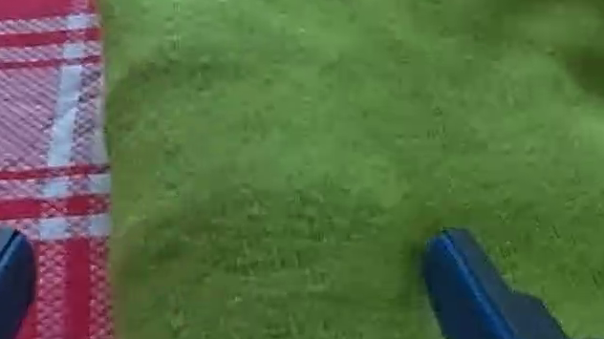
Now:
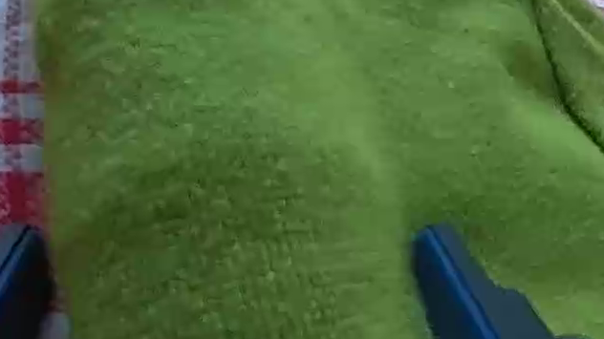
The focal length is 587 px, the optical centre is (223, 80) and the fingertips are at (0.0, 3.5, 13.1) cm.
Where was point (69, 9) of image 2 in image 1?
[114, 107]
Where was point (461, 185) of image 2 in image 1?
[514, 194]
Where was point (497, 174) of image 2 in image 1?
[554, 180]
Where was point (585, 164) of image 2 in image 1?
out of view
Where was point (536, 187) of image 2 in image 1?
[598, 190]
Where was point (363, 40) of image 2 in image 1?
[416, 65]
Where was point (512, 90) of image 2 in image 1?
[580, 95]
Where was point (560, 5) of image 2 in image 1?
out of view
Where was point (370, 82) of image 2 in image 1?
[419, 105]
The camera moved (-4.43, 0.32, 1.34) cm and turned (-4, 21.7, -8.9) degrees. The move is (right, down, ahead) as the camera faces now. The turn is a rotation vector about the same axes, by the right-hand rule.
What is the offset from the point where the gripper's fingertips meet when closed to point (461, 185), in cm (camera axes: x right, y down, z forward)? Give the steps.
Match in image 1: (514, 194)
Lens distortion: large, but it has little effect on this depth
With the camera's turn undone = (514, 194) rotated by (4, -21.7, 8.9) degrees = (255, 165)
Parallax in x = 255 − 461 = -206 px
Pixels from centre = 255 − 223 = 32 px
Depth = (focal length × move right − pixels from centre × move ahead) ÷ parallax = (587 × (-4.43) − 32 × 1.34) ÷ (-206) = (-2600.41 − 42.88) ÷ (-206) = -2643.29 ÷ (-206) = 12.8 cm
Right of the camera ≈ 5.6 cm
Down from the camera ≈ 2.5 cm
Offset = (right, down, depth) − fingertips = (5.6, 2.5, 12.8) − (0.0, 3.5, 13.1) = (5.6, -1.0, -0.3) cm
Is that point where the fingertips would close? no
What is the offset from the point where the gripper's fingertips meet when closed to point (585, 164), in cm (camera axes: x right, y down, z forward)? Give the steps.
Match in image 1: out of view, so can't triangulate
Depth ≈ 14.8 cm
Right of the camera ≈ 10.7 cm
Down from the camera ≈ 2.5 cm
Offset = (right, down, depth) − fingertips = (10.7, 2.5, 14.8) − (0.0, 3.5, 13.1) = (10.7, -1.0, 1.7) cm
Is that point where the fingertips would close? no
